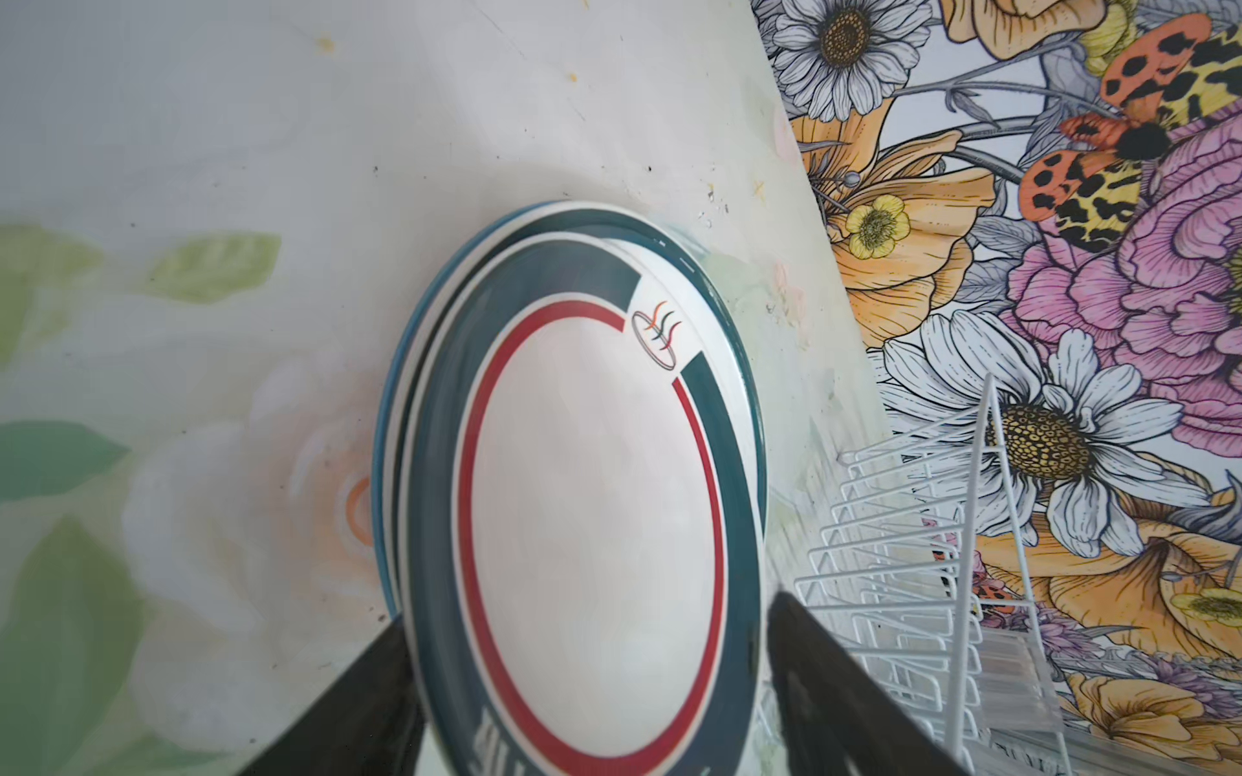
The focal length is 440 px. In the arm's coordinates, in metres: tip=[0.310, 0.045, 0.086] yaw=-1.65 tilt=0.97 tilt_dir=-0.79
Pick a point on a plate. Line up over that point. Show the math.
Plate: pixel (601, 327)
Where the gripper would land: (444, 571)
Offset right in the image: about 0.042 m
Offset up in the image: about 0.082 m
Image right, in the arm's axes = (cos(yaw), sin(yaw)) = (cos(-1.65), sin(-1.65)) = (-0.079, -0.997)
Image up, in the arm's axes = (-sin(yaw), cos(yaw)) = (0.997, -0.079)
Move = offset right * image right + offset up * image up = 0.042 * (-0.079, -0.997) + 0.082 * (0.997, -0.079) = (0.078, -0.048) m
Target = tip + move = (0.310, 0.045) + (0.078, -0.048) = (0.388, -0.003) m
Distance to move = sqrt(0.078^2 + (-0.048)^2) = 0.092 m
Already lined up (within 0.02 m)? 0.092 >= 0.02, so no
